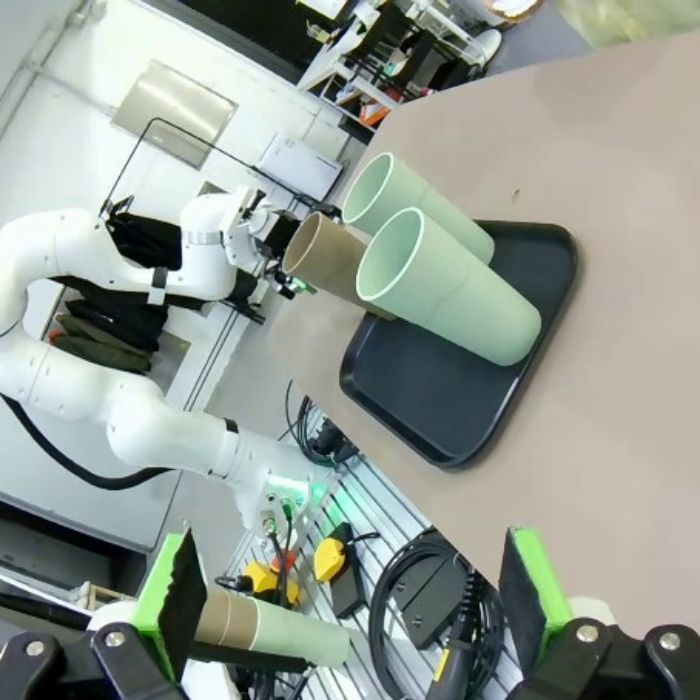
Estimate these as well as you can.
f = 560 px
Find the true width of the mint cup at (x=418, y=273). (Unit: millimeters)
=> 73 millimeters
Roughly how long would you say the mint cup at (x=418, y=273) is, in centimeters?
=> 17.0 centimeters
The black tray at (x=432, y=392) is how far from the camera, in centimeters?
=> 59.8 centimeters
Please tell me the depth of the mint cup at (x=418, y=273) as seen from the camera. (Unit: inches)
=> 16.5 inches
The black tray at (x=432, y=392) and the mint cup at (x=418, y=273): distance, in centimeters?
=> 20.6 centimeters
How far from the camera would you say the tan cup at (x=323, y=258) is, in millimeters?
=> 630 millimeters
